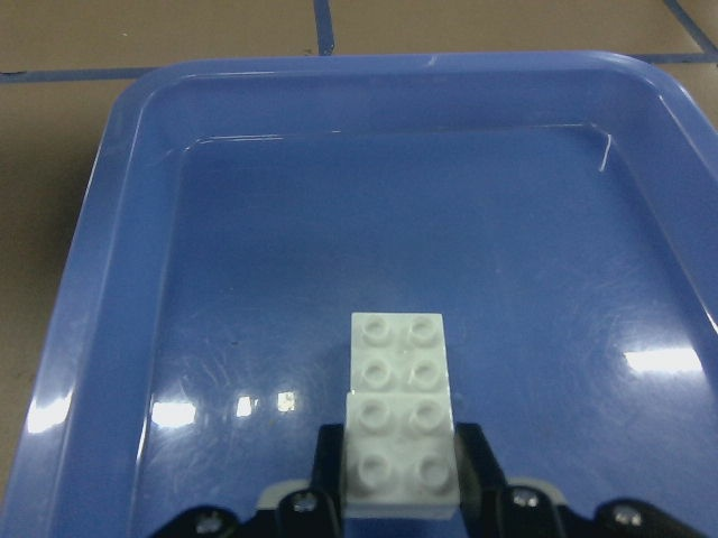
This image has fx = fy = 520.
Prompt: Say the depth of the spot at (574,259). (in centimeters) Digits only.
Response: 22.5

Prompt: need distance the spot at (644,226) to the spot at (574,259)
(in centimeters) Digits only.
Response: 4.1

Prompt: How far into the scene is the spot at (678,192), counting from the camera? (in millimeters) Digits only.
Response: 231

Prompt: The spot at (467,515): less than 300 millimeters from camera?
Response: yes

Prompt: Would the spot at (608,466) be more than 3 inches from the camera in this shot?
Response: yes

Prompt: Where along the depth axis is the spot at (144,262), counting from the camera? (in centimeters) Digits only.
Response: 20.3

